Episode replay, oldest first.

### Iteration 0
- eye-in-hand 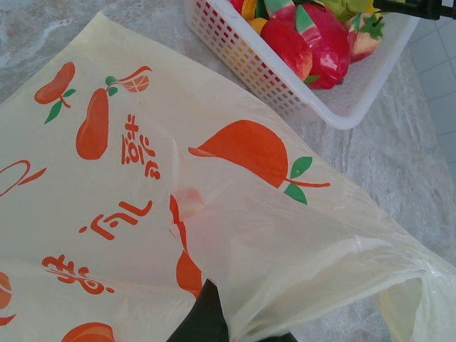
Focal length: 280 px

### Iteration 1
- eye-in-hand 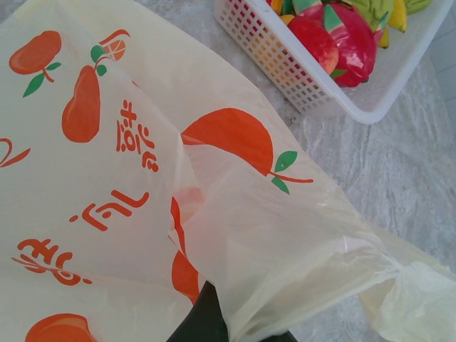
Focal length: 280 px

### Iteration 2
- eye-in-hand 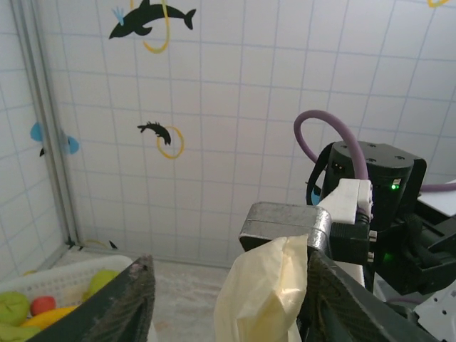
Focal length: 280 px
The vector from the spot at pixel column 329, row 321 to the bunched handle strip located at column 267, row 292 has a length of 19 mm.
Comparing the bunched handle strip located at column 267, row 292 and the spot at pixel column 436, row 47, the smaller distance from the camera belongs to the bunched handle strip located at column 267, row 292.
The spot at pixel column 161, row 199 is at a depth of 730 mm.
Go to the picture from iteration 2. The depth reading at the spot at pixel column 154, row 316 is 564 mm.
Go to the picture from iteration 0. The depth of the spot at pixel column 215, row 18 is 281 mm.
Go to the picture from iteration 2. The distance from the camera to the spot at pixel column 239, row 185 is 693 mm.
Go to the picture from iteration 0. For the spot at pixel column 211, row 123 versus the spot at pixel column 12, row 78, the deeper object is the spot at pixel column 12, row 78.
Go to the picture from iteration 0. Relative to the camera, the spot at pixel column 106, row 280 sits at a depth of 235 mm.
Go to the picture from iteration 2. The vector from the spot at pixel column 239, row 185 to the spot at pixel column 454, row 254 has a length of 489 mm.
